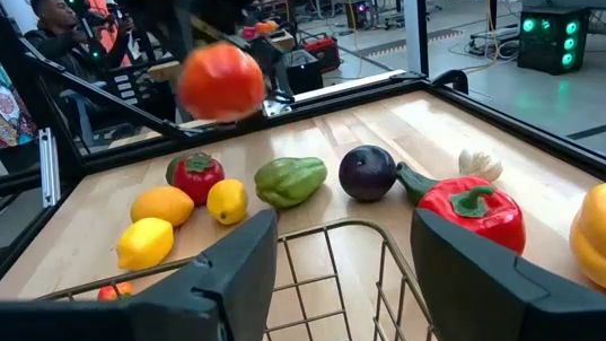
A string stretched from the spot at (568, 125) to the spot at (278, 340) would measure 2.78 metres.
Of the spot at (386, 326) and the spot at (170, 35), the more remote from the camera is the spot at (170, 35).
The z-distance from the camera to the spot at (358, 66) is 4.06 metres.
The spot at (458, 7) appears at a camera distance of 5.22 metres.
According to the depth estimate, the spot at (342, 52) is 4.62 metres from the camera.
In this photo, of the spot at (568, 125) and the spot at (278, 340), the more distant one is the spot at (568, 125).
